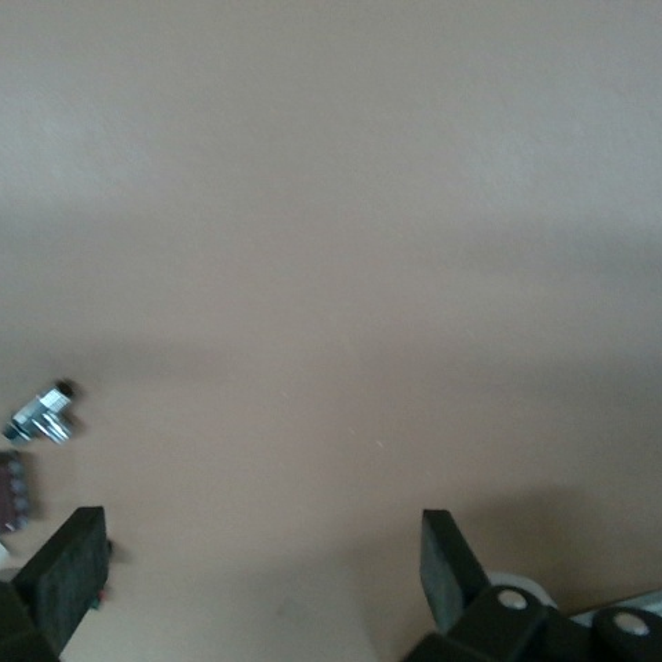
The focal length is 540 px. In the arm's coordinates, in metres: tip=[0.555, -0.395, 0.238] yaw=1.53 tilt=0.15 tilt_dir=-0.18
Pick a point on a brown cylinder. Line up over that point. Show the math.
Brown cylinder: at (6, 494)
Where the gripper would land: (289, 345)
Gap right in the image ≈ -0.224 m
Gap up in the image ≈ -0.113 m
Image right, in the arm's axes = (cos(yaw), sin(yaw)) = (cos(1.53), sin(1.53)) = (0.041, 0.999)
Image up, in the arm's axes = (-sin(yaw), cos(yaw)) = (-0.999, 0.041)
Move = gap right × image right + gap up × image up = -0.224 × (0.041, 0.999) + (-0.113) × (-0.999, 0.041) = (0.104, -0.228) m
Target = tip + move = (0.555, -0.395) + (0.104, -0.228) = (0.659, -0.623) m
Distance to move = √(0.104² + (-0.228)²) = 0.251 m
Lined up before moving (within 0.02 m)? 0.251 ≥ 0.02, so no
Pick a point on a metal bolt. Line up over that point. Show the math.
Metal bolt: at (43, 415)
Where the gripper would land: (289, 345)
Gap right in the image ≈ -0.186 m
Gap up in the image ≈ -0.050 m
Image right, in the arm's axes = (cos(yaw), sin(yaw)) = (cos(1.53), sin(1.53)) = (0.041, 0.999)
Image up, in the arm's axes = (-sin(yaw), cos(yaw)) = (-0.999, 0.041)
Move = gap right × image right + gap up × image up = -0.186 × (0.041, 0.999) + (-0.050) × (-0.999, 0.041) = (0.042, -0.188) m
Target = tip + move = (0.555, -0.395) + (0.042, -0.188) = (0.597, -0.583) m
Distance to move = √(0.042² + (-0.188)²) = 0.193 m
Lined up before moving (within 0.02 m)? 0.193 ≥ 0.02, so no
